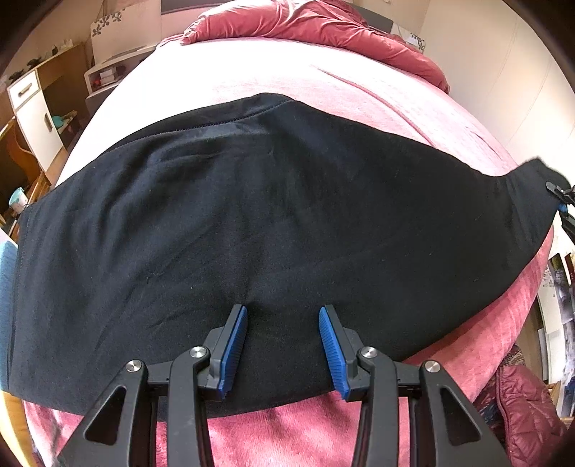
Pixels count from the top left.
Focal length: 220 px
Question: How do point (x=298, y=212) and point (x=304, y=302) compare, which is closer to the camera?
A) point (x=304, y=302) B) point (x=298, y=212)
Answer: A)

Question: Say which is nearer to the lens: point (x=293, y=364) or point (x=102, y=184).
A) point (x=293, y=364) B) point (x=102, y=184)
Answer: A)

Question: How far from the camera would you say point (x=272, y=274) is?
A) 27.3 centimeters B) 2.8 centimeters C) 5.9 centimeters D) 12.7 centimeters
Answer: D)

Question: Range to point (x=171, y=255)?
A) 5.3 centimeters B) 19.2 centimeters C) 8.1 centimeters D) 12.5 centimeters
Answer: D)

